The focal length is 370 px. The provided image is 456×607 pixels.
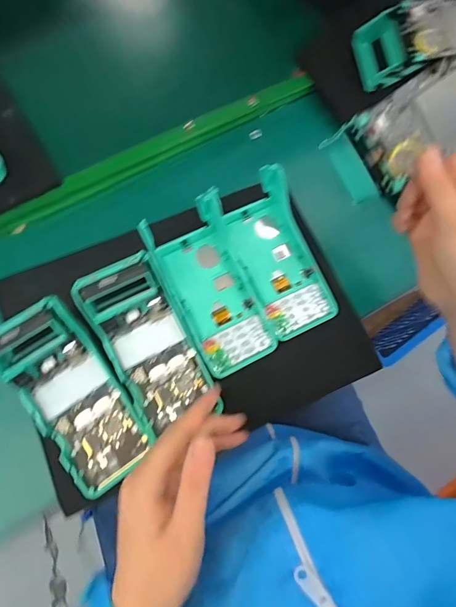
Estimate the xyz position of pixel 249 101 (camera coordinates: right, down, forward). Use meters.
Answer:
(0.027, -0.249, 0.454)

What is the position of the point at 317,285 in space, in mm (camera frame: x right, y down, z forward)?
(95, -19, 395)

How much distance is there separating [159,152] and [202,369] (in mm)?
269

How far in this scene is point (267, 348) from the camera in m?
0.375

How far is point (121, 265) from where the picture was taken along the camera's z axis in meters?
0.332

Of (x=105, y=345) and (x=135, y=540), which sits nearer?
(x=135, y=540)

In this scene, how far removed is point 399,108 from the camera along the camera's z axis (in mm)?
295

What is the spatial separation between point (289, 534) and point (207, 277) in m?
0.246

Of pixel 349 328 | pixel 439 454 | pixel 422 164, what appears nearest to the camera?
pixel 422 164

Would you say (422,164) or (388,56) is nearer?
(422,164)

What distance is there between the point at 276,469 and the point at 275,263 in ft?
0.701

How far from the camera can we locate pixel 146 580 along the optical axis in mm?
233

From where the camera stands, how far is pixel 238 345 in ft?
1.243

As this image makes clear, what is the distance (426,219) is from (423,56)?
0.721 ft

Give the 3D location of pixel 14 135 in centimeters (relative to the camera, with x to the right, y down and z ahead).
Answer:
(-24.0, -18.8, 41.4)

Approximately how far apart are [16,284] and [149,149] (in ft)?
0.711

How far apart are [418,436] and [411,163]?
36.5cm

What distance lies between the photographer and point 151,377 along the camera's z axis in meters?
0.360

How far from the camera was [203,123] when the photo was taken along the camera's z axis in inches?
17.66

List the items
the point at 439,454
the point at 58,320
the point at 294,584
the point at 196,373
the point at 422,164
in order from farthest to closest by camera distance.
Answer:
the point at 439,454 > the point at 196,373 > the point at 58,320 > the point at 422,164 > the point at 294,584

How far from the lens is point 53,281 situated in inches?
16.11

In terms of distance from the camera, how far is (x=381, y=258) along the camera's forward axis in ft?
1.581
